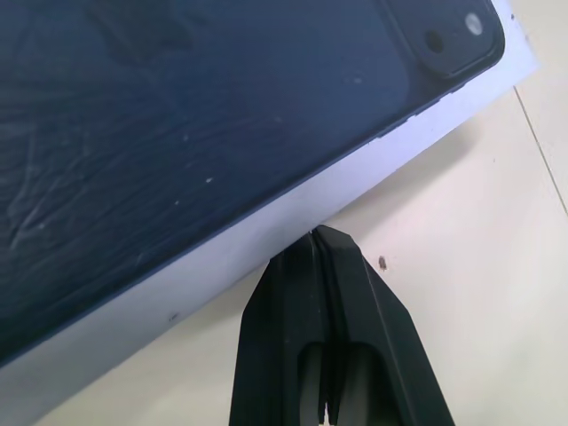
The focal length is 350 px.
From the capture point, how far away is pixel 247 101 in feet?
0.262

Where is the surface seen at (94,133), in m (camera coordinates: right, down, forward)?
(-0.036, -0.015, 0.068)

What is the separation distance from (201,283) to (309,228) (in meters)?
0.026

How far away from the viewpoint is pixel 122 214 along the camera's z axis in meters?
0.068

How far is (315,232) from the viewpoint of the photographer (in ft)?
0.266

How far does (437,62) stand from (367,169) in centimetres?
4.3

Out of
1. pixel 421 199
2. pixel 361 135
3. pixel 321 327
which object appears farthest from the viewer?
pixel 421 199

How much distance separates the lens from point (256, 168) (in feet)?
0.257

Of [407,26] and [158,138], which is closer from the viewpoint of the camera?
[158,138]

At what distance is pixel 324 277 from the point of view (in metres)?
0.071

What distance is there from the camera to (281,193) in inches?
3.06

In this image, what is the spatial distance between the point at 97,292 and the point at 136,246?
0.011 meters

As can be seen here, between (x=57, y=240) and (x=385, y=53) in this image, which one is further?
(x=385, y=53)

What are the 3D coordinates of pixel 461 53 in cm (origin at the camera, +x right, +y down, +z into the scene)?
(5.5, -4.8, 10.5)

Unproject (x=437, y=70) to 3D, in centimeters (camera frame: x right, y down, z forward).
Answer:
(4.6, -4.1, 10.1)

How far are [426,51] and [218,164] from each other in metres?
0.071

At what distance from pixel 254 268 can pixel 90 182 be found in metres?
0.037

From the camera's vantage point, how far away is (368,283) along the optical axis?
70mm

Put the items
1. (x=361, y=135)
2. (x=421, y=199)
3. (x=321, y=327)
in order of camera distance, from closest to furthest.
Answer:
(x=321, y=327)
(x=361, y=135)
(x=421, y=199)

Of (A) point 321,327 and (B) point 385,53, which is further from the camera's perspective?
(B) point 385,53

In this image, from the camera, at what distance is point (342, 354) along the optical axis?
0.062 meters

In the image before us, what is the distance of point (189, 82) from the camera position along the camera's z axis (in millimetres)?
75

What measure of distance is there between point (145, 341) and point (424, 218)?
0.122 m
